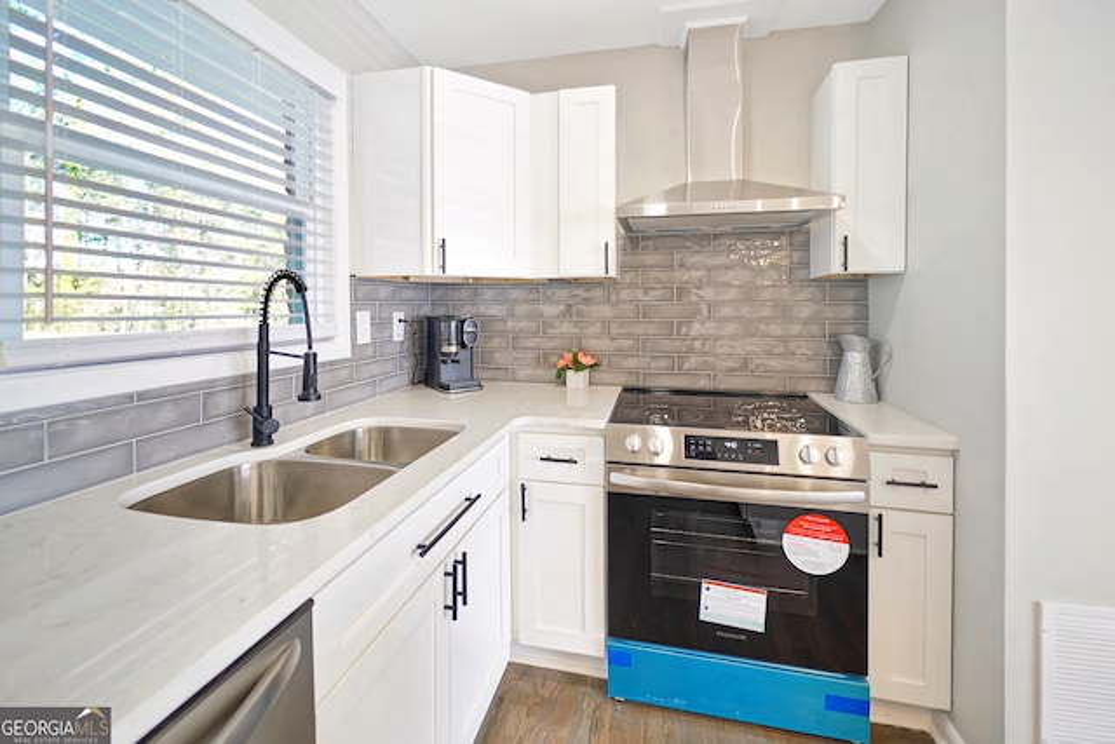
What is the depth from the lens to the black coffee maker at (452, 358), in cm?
233.6
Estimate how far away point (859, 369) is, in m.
2.023
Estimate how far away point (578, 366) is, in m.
2.367
